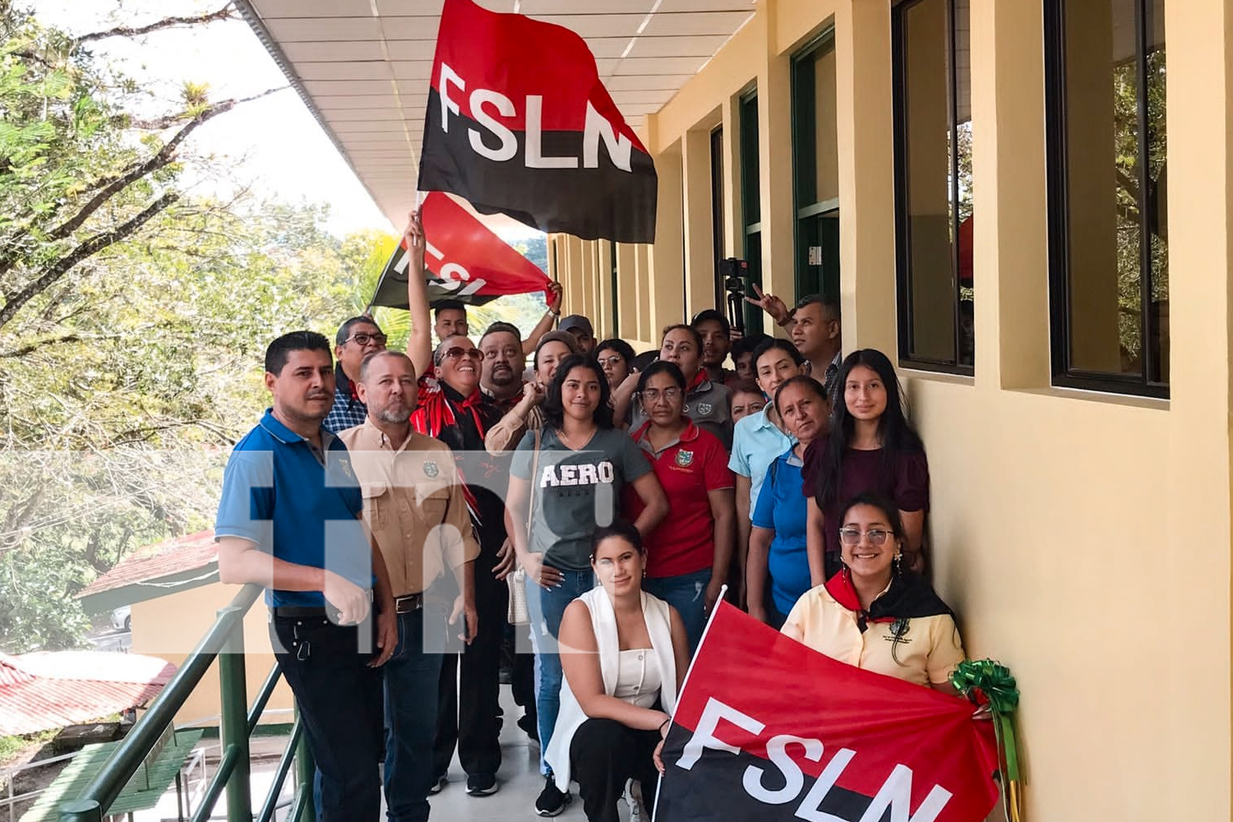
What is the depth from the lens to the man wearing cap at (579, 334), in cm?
793.0
